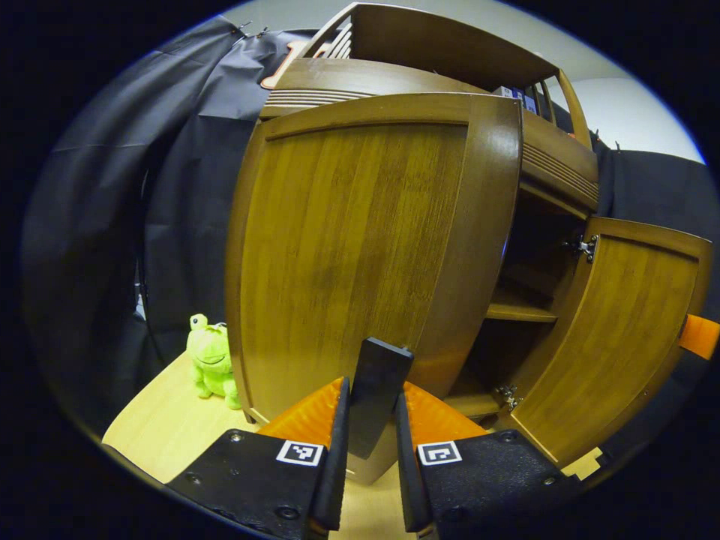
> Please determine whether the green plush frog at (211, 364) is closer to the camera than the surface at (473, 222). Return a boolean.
false
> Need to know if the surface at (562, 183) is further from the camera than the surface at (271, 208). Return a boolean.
true
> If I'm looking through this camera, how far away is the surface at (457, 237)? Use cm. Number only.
12.5
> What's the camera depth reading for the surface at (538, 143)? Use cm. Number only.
23.7
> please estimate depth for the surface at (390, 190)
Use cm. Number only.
14.5
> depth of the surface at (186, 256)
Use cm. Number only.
54.7
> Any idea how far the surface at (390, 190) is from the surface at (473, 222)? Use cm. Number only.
5.8
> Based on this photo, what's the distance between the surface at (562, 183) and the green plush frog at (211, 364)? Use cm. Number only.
69.0
